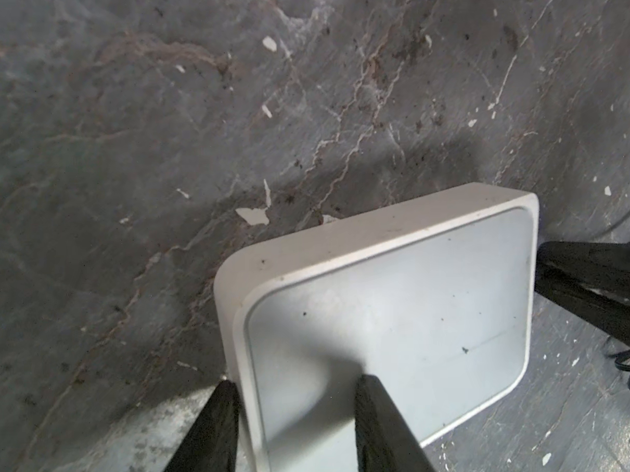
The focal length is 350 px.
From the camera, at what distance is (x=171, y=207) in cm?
8.6

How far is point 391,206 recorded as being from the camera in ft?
0.372

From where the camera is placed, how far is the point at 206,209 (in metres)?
0.090

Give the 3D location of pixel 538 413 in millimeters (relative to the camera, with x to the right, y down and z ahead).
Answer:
(116, 86, 199)

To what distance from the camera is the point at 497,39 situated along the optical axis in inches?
4.75

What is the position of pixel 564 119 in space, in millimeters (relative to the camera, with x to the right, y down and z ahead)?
(105, -47, 149)

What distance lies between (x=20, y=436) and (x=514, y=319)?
14.4 cm

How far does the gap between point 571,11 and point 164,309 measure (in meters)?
0.177

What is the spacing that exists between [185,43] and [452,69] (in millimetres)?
86

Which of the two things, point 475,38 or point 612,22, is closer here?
point 475,38

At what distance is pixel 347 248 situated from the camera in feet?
0.297

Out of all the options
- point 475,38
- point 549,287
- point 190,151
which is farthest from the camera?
point 549,287

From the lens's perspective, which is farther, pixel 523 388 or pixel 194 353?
pixel 523 388

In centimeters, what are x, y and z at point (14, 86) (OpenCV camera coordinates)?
(-6.1, -2.8, 6.5)

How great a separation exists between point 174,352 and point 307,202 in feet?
0.174

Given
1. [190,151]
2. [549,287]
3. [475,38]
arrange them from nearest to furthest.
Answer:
[190,151] → [475,38] → [549,287]

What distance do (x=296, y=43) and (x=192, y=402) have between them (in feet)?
0.321

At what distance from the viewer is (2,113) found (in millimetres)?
65

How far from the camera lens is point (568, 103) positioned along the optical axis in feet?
0.484

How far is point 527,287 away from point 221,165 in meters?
0.108

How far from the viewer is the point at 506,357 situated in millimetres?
128

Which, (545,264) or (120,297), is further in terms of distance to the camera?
(545,264)

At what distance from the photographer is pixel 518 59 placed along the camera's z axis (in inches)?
5.03
